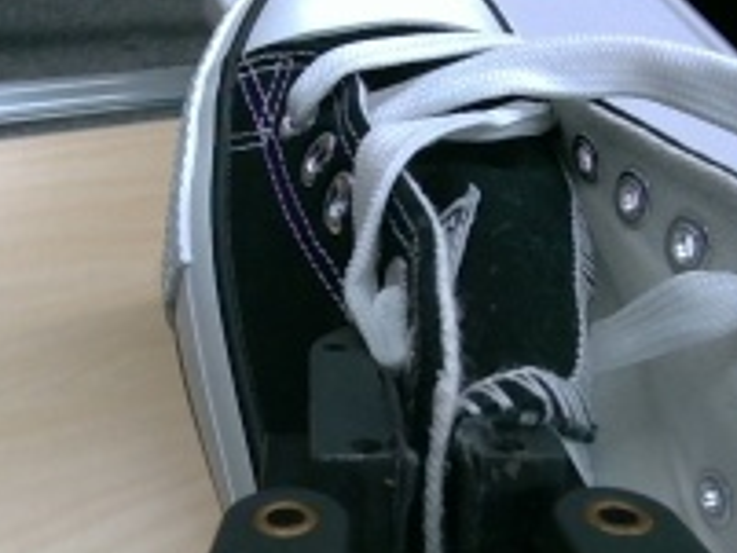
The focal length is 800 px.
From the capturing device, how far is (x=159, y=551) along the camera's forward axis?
0.33 meters

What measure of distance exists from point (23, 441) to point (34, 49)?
1.18m

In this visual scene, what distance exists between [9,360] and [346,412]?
0.32m

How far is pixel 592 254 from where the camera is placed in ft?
0.48

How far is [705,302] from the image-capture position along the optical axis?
0.329 feet

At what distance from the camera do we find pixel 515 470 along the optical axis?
0.08 m

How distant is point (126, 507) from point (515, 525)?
0.29 metres

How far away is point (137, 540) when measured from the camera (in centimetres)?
32.6

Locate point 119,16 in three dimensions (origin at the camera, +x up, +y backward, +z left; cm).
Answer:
(47.4, -147.2, 45.7)

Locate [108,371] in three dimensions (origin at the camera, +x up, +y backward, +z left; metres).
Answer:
(-0.046, -0.375, 0.125)

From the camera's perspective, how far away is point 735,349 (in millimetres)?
100

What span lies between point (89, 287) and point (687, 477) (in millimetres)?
345

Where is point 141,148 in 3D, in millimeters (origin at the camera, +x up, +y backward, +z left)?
(75, -472, 135)

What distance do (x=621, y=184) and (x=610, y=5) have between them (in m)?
0.30

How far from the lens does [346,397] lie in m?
0.09

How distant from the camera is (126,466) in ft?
1.14

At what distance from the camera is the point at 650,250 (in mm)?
124
